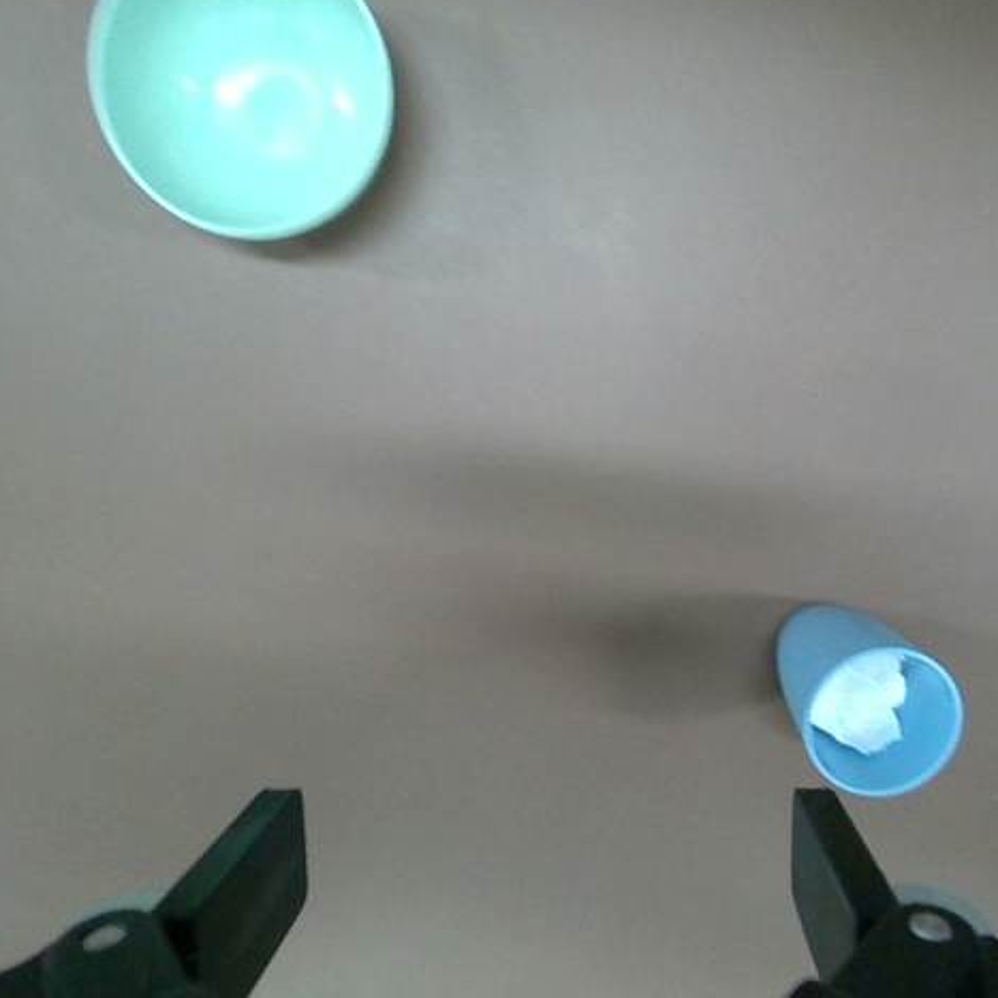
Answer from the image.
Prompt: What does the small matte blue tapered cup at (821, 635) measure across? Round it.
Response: 10 centimeters.

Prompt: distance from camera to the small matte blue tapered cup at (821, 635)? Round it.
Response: 45 centimeters.

